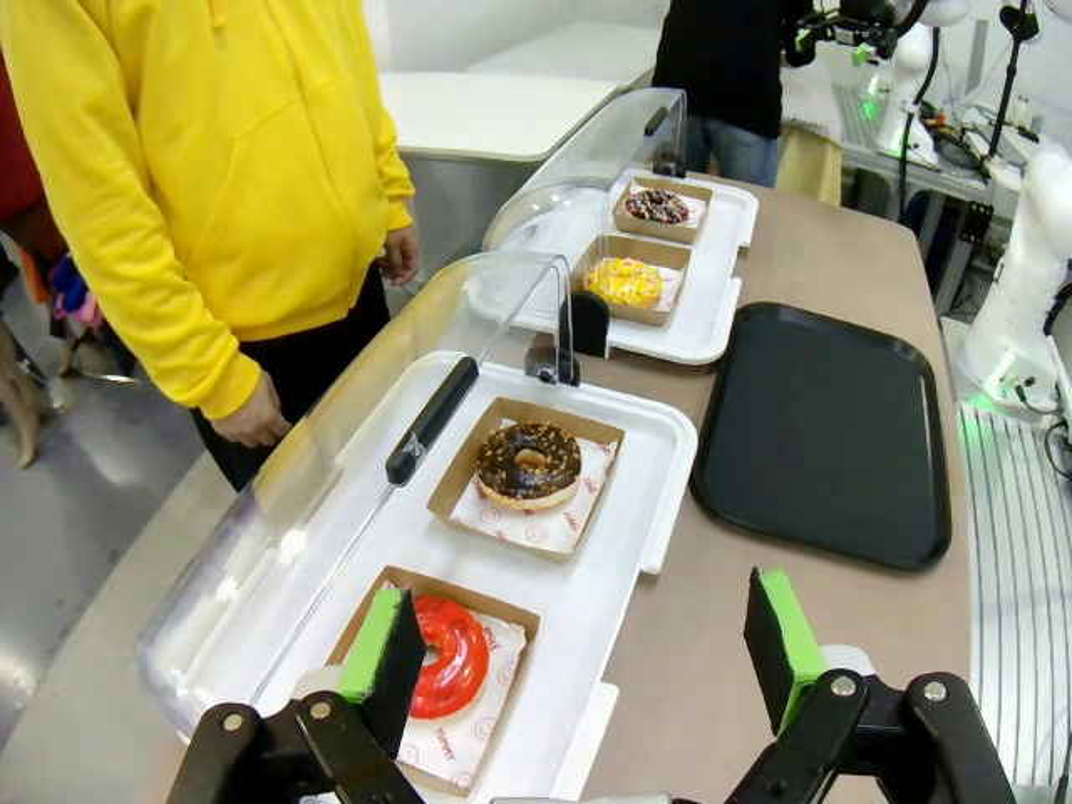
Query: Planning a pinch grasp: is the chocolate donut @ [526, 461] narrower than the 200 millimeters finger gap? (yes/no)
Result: Yes.
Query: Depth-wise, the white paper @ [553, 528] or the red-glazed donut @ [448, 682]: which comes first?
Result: The red-glazed donut.
